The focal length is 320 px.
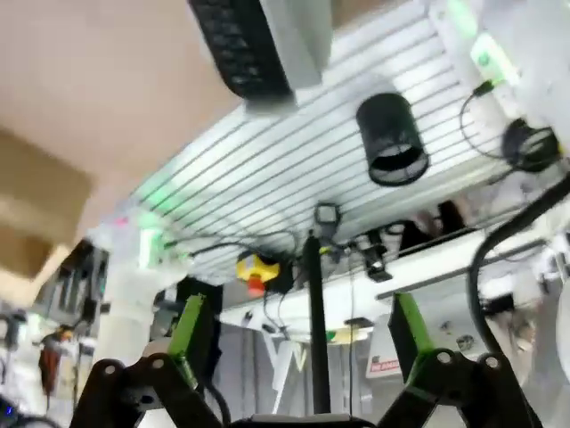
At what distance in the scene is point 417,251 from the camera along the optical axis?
643 millimetres

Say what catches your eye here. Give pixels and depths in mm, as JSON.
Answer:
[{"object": "case", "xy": [254, 40], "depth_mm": 108}]

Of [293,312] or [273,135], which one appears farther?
[293,312]

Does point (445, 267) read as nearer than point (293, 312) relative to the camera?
Yes

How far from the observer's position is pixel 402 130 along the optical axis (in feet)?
1.184

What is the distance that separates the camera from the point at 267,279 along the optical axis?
771 mm

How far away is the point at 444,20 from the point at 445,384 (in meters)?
0.366

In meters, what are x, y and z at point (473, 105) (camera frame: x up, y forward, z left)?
(0.166, 0.390, -0.271)

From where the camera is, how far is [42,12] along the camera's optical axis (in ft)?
0.472

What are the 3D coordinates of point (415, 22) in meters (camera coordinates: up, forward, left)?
(0.226, 0.300, -0.149)

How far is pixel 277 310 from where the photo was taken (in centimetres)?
83.6

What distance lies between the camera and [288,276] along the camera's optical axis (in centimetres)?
81.9

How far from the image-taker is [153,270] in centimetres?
63.0

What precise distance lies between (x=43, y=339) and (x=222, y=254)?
163.5 centimetres

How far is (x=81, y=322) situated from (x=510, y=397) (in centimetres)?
215.8

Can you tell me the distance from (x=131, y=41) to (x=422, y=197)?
1.867 feet

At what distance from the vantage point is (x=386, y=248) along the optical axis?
0.696m

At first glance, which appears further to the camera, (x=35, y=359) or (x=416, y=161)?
(x=35, y=359)
